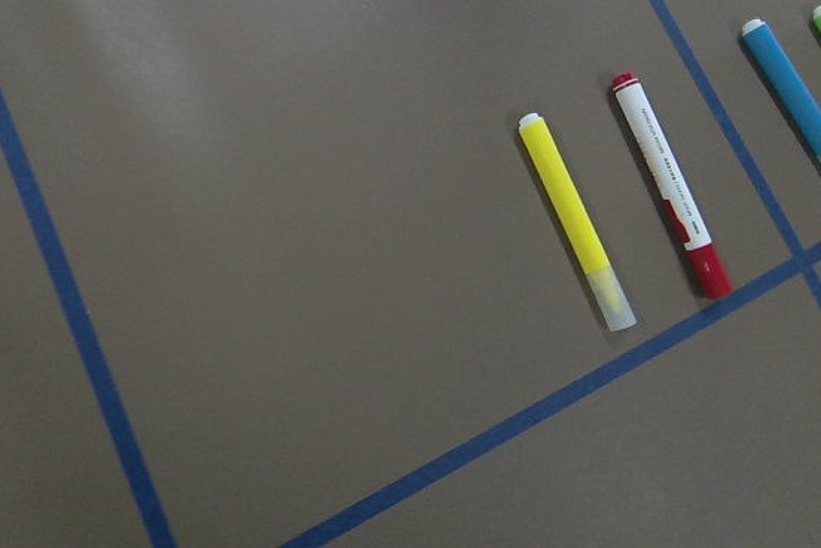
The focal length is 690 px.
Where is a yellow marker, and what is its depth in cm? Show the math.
Location: (594, 261)
Opposite edges: (526, 115), (624, 327)
Size in the image = sqrt((624 - 526)^2 + (327 - 115)^2) = 234 px
Real size ≈ 13.4 cm
Distance = focal length * real size / size in the image = 690 * 13.4 / 234 = 39.5 cm
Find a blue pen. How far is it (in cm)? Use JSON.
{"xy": [775, 64], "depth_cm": 45.3}
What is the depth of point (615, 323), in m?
0.394
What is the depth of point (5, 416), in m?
0.332
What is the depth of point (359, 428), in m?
0.362
